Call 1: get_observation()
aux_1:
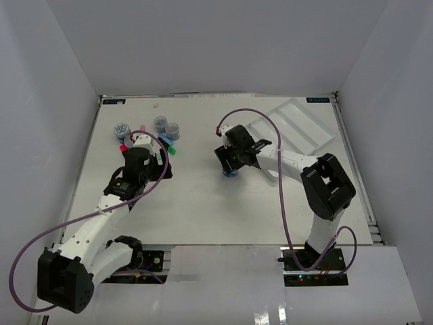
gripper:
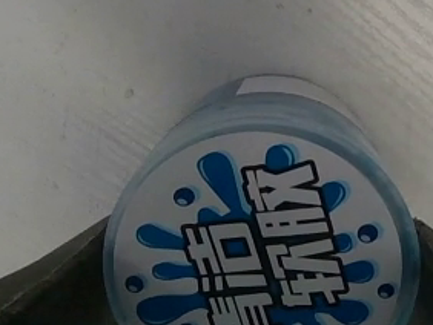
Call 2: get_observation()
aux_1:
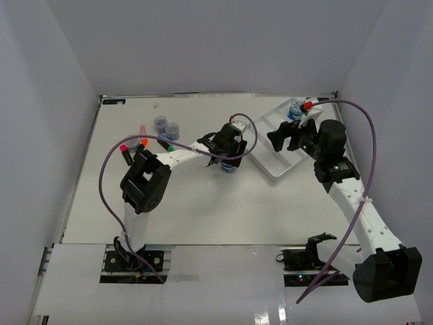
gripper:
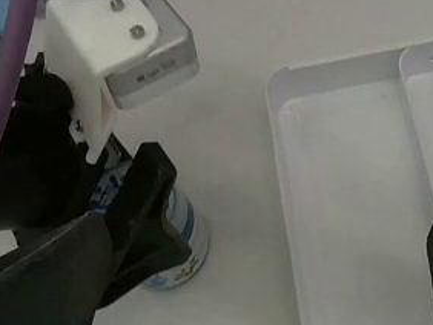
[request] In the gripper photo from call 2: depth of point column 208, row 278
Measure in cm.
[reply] The picture puts point column 208, row 278 at a depth of 41.7 centimetres.
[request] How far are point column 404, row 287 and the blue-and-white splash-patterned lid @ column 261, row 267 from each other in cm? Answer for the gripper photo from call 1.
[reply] The distance separating point column 404, row 287 and the blue-and-white splash-patterned lid @ column 261, row 267 is roughly 2.9 centimetres.
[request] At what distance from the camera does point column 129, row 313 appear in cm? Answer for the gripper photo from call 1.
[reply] From where the picture was taken, point column 129, row 313 is about 12.6 centimetres away.
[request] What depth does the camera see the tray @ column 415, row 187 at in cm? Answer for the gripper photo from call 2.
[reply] From where the picture was taken, the tray @ column 415, row 187 is about 40.3 centimetres away.
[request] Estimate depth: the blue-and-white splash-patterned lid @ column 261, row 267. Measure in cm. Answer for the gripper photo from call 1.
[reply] The distance between the camera and the blue-and-white splash-patterned lid @ column 261, row 267 comes out to 12.0 centimetres.
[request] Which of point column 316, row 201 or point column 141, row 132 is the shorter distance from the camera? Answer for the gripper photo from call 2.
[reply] Depth-wise, of point column 316, row 201 and point column 141, row 132, the nearer is point column 316, row 201.
